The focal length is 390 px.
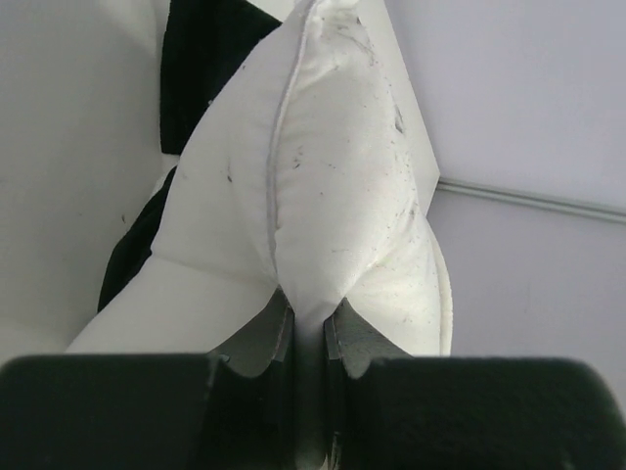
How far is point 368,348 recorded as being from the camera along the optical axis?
8.1 cm

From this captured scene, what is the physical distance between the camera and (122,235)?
0.980 ft

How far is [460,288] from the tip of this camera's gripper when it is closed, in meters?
0.95

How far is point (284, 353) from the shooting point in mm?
77

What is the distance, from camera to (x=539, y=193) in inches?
37.96

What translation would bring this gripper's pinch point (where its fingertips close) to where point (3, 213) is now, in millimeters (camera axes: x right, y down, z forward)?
(-187, -34, 80)

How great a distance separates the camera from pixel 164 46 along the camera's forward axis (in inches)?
11.36

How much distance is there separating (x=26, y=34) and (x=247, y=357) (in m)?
0.25

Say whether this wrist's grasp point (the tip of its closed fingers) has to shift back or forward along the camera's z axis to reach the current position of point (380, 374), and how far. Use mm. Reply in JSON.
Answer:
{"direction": "back", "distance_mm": 116}

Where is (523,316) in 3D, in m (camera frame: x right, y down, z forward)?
(0.511, 0.185, 0.934)

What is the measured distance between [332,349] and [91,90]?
26.3 centimetres

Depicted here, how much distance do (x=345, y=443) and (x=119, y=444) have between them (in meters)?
0.04

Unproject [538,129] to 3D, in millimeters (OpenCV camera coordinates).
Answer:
(435, -217, 741)

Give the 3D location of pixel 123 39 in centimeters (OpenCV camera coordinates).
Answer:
(-13.3, -14.0, 26.4)

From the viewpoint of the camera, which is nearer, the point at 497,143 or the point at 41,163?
the point at 41,163

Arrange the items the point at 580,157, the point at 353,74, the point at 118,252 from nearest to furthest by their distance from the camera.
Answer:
1. the point at 353,74
2. the point at 118,252
3. the point at 580,157

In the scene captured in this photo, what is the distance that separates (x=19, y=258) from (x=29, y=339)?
0.196ft

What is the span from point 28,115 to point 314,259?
221 mm

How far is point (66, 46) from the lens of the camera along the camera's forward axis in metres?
0.24

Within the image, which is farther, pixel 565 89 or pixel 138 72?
pixel 565 89

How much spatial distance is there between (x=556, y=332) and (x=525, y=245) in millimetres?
224

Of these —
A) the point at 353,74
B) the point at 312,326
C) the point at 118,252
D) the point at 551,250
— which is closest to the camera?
the point at 312,326

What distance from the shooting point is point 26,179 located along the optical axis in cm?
23.6

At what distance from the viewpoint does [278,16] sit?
38.2cm

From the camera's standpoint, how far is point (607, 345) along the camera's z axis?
84.6 centimetres

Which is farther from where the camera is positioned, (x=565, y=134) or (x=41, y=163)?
(x=565, y=134)

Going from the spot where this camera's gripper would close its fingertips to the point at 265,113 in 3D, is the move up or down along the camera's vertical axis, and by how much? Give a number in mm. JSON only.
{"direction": "up", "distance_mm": 62}
